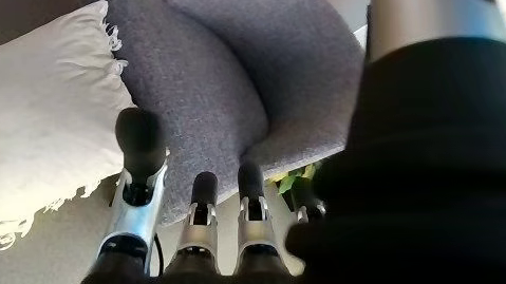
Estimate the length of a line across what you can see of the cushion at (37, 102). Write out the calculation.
Physical size ≈ 34.5 cm
Edges: (10, 41), (77, 194)
Size in the image = √((77 - 10)² + (194 - 41)²) = 167 px
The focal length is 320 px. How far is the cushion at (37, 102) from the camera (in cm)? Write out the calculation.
Distance from the camera = focal length · physical size / size in the image = 320 · 34.5 / 167 = 66.1 cm
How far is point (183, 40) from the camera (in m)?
0.87
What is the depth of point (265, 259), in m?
0.10
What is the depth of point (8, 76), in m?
0.63
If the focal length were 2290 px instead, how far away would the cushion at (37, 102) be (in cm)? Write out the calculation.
Distance from the camera = focal length · physical size / size in the image = 2290 · 34.5 / 167 = 473.1 cm
